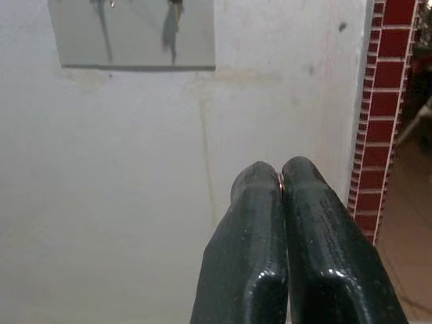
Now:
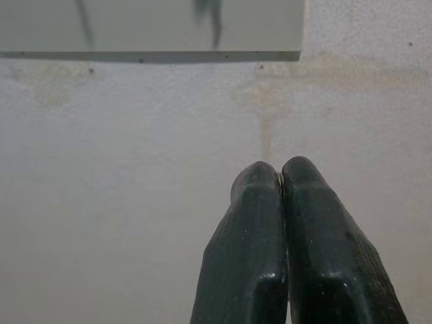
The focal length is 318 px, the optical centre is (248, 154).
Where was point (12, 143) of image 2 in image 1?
[63, 115]
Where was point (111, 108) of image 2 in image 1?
[119, 95]
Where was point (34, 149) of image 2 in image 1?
[75, 118]
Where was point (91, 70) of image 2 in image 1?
[110, 75]
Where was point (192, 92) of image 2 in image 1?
[161, 87]
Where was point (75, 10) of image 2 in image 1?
[104, 45]
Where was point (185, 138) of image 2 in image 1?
[159, 112]
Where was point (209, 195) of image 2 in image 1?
[173, 147]
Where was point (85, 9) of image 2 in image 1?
[109, 44]
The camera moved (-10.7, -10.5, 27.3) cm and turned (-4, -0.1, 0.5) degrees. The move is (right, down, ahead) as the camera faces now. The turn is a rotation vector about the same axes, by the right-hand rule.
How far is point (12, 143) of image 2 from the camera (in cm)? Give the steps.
In image 1: (63, 115)
Lens distortion: small
With the camera's turn undone = (63, 115) rotated by (4, 0.1, -0.5) degrees = (61, 94)
Parallax in x = 61 - 12 = 49 px
Pixels from centre = 61 - 248 = -187 px
Depth = (focal length * move right - pixels from centre * move ahead) / parallax = (318 * (-10.7) - (-187) * 27.3) / 49 = (-3402.6 - (-5105.1)) / 49 = 1702.5 / 49 = 34.7 cm
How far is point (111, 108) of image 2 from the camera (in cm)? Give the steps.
In image 1: (119, 95)
Lens distortion: small
With the camera's turn undone = (119, 95) rotated by (4, 0.1, -0.5) degrees = (117, 73)
Parallax in y = 73 - 108 = -35 px
Pixels from centre = 73 - 154 = -81 px
Depth = (focal length * move down - pixels from centre * move ahead) / parallax = (318 * (-10.5) - (-81) * 27.3) / (-35) = (-3339 - (-2211.3)) / (-35) = -1127.7 / (-35) = 32.2 cm
